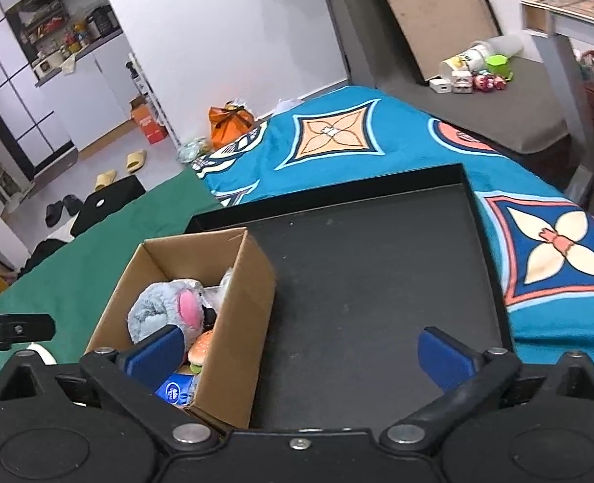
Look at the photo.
nearer item, the spot at [319, 316] vs the spot at [287, 461] = The spot at [287, 461].
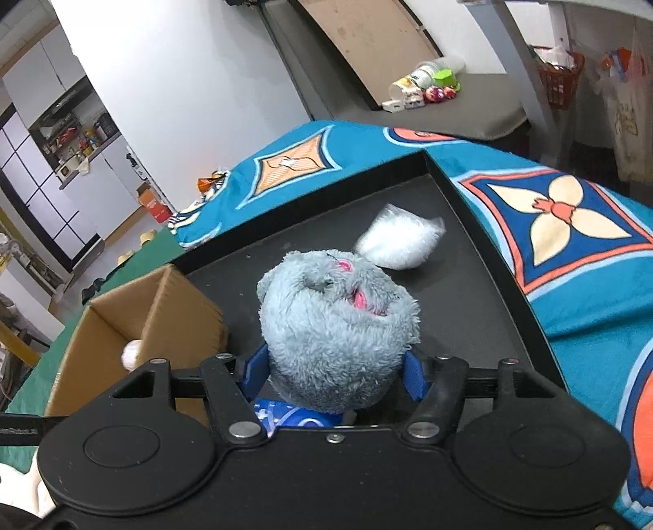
nearer item, the spot at [369, 493] vs the spot at [394, 233] = The spot at [369, 493].
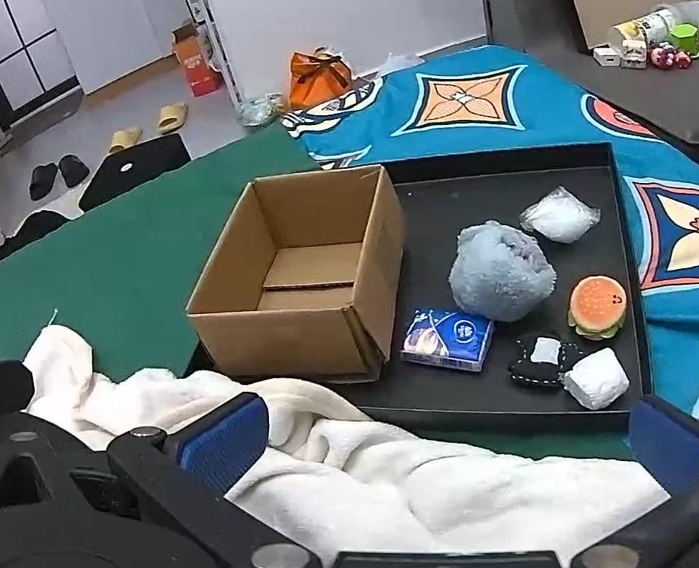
nearer item, the spot at [656, 102] vs the spot at [462, 239] = The spot at [462, 239].
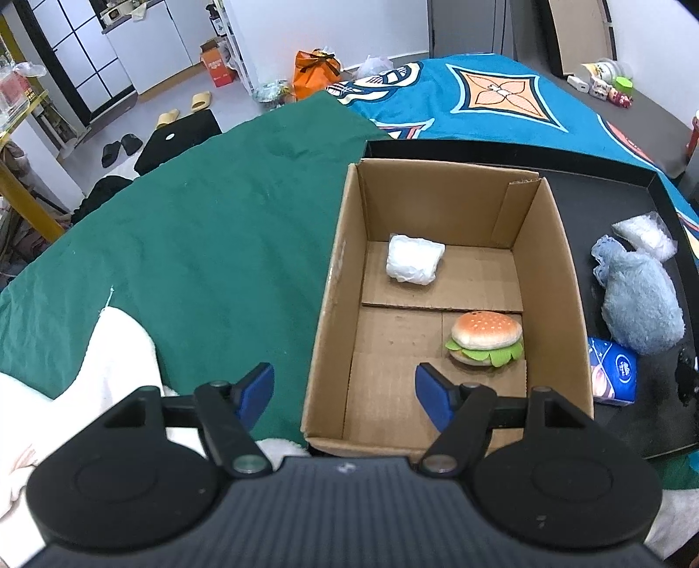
nearer item, the spot at [429, 19] vs the spot at [462, 349] = The spot at [462, 349].
